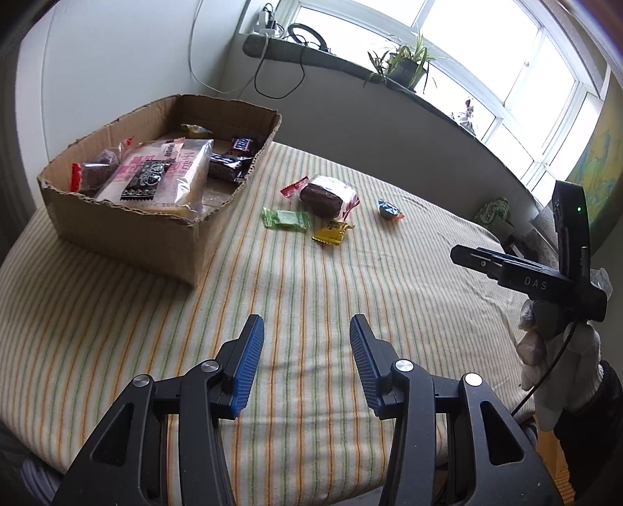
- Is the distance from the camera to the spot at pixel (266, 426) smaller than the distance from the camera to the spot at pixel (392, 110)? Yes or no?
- Yes.
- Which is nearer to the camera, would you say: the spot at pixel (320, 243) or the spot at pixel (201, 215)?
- The spot at pixel (201, 215).
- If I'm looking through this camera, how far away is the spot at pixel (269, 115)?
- Around 11.1 inches.
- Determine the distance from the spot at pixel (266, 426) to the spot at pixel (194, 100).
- Around 15.1 inches.
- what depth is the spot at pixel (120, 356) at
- Around 4.0 inches.
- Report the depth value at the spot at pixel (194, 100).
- Around 10.3 inches.
